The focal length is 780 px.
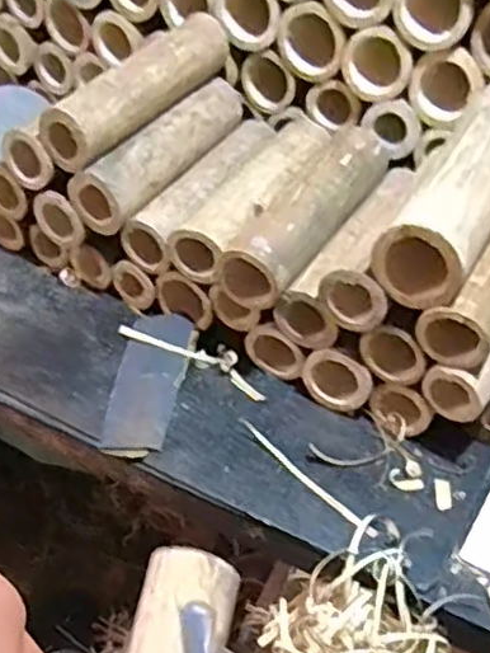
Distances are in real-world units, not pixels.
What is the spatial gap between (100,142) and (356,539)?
1.116ft

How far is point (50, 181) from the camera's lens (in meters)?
0.629

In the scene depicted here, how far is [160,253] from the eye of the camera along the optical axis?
2.035 feet

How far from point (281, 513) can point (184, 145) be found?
0.311m

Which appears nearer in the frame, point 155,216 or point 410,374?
point 410,374

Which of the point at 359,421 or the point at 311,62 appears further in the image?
the point at 311,62

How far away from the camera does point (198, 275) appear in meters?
0.615

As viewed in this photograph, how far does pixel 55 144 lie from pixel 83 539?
651mm

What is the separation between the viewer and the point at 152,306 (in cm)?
66.3

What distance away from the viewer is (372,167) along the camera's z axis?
2.179 feet

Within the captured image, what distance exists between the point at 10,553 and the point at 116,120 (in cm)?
86.1

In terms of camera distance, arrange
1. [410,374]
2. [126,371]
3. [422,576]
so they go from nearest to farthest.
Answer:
[422,576]
[410,374]
[126,371]

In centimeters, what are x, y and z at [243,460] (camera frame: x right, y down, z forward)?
(-0.1, 9.8, 56.4)

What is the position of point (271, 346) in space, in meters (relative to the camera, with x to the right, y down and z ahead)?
(0.019, 0.017, 0.609)

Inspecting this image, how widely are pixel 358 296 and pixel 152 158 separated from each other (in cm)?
20.6

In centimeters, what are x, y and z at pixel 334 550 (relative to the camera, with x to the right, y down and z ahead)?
(6.0, 14.8, 50.8)

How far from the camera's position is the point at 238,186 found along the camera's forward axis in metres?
0.647

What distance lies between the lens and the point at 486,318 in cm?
51.3

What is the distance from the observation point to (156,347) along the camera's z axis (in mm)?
632

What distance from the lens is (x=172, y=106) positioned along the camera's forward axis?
671 millimetres

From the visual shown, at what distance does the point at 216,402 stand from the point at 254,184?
174 millimetres

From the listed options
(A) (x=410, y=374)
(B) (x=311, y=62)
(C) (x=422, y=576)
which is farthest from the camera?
(B) (x=311, y=62)
